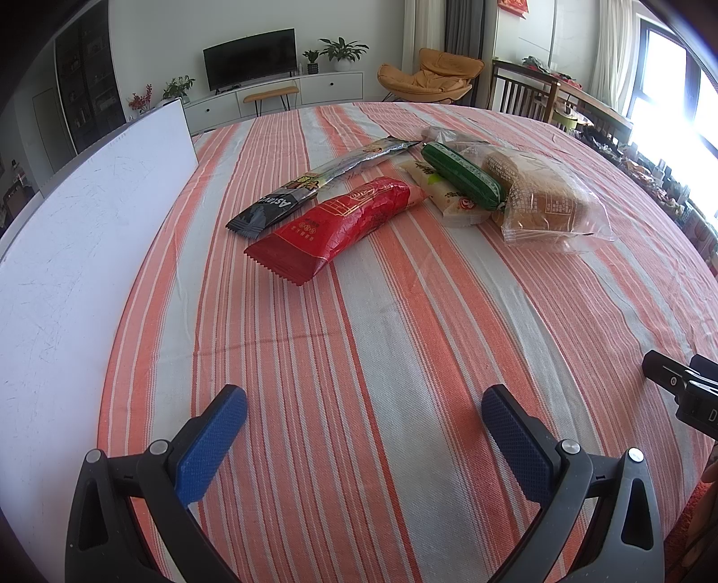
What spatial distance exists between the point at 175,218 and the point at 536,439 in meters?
0.292

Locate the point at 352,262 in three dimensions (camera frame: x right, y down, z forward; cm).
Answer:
(-0.6, -2.7, 16.0)

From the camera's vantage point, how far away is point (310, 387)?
4.53 inches

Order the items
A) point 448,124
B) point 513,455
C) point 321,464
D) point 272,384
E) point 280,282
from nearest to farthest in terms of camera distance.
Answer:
point 513,455 → point 321,464 → point 272,384 → point 280,282 → point 448,124

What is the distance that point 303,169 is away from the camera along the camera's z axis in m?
0.239

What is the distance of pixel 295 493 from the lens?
8.8 cm

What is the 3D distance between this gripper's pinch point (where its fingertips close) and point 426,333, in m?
0.039

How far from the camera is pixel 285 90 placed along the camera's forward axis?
1.780 meters

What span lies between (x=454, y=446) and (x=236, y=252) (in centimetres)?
16.9

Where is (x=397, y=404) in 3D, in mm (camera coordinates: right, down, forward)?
(15, 40, 111)

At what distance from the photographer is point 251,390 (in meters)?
0.114

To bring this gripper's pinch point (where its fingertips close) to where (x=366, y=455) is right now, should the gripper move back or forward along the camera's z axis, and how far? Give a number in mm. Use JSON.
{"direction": "back", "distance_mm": 33}

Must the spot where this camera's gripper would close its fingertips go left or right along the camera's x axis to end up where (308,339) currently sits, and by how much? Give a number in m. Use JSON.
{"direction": "left", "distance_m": 0.026}

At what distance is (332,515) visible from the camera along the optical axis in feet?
0.272

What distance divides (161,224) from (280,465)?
231mm

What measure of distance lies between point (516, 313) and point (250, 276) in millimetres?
155

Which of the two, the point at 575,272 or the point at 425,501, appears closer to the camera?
the point at 425,501

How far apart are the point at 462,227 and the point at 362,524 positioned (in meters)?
0.187

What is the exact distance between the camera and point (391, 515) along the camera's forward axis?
83 mm

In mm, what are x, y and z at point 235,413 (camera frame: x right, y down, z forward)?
(-51, 42, 96)

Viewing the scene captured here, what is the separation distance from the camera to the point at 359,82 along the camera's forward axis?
1.973 metres

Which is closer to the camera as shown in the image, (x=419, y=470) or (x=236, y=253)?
(x=419, y=470)

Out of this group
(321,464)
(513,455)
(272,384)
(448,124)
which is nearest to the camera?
(513,455)

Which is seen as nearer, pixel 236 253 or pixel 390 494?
pixel 390 494

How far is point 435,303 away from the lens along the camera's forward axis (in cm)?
14.2

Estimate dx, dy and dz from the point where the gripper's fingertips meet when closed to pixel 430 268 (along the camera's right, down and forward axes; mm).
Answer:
(40, -58, 27)

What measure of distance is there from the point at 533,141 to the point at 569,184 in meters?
0.352
